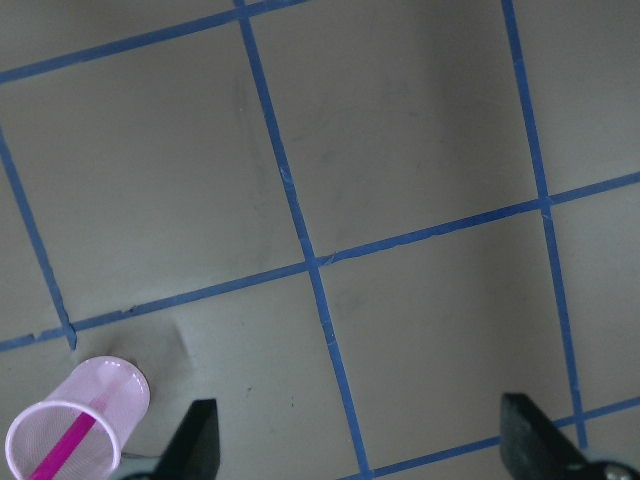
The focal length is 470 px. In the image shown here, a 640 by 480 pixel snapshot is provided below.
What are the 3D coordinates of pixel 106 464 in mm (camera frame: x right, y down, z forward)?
(-191, 199, 411)

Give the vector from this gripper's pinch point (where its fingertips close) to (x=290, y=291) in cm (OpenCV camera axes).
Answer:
(-4.3, -0.7, 30.1)

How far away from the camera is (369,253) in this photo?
460 mm

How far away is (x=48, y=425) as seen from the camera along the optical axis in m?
0.415

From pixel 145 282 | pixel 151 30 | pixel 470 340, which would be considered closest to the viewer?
pixel 151 30

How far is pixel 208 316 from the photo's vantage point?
0.461 meters

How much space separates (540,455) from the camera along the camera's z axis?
11.9cm

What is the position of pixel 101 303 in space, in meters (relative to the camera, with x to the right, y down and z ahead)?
(-0.215, 0.062, 0.453)

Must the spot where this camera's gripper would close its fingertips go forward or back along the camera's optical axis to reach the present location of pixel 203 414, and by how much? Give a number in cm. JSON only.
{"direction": "back", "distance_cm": 2.7}

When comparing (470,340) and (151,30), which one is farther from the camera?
(470,340)

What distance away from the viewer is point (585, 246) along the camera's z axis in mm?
471

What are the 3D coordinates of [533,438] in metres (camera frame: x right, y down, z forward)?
(0.056, 0.052, 0.122)

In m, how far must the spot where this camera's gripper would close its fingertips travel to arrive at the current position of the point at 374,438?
0.369

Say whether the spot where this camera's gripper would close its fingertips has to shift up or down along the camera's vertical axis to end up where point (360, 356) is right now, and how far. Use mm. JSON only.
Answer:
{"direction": "down", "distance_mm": 62}

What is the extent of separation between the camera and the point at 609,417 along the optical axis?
505mm

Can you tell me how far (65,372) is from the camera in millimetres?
463

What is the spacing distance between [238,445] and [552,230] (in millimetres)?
390

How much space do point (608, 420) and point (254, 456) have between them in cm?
38.6

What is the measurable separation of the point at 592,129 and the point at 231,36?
35.4 centimetres

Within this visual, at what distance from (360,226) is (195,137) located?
0.177m

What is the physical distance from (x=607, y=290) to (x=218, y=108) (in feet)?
1.412

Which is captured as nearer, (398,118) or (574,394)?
(398,118)

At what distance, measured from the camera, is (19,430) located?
0.374 m

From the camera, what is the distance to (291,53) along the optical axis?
42.4 centimetres

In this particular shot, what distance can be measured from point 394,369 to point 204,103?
1.056 feet

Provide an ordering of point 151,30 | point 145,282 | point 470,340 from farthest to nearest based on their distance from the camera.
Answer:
point 470,340, point 145,282, point 151,30
